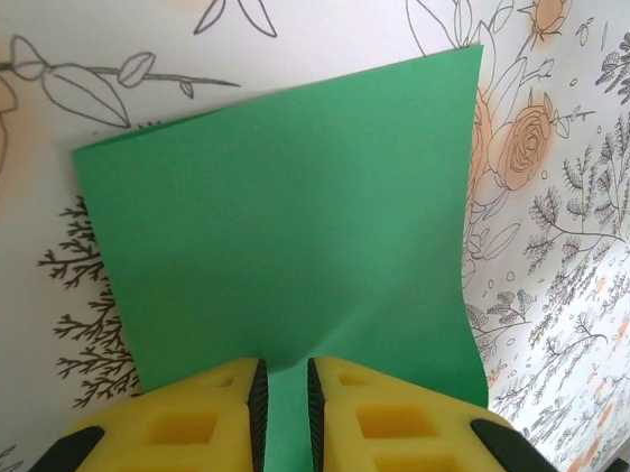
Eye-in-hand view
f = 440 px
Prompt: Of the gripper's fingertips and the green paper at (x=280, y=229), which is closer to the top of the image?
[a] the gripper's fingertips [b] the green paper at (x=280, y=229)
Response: [b] the green paper at (x=280, y=229)

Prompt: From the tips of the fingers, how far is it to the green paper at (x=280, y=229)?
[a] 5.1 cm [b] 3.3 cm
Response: [b] 3.3 cm

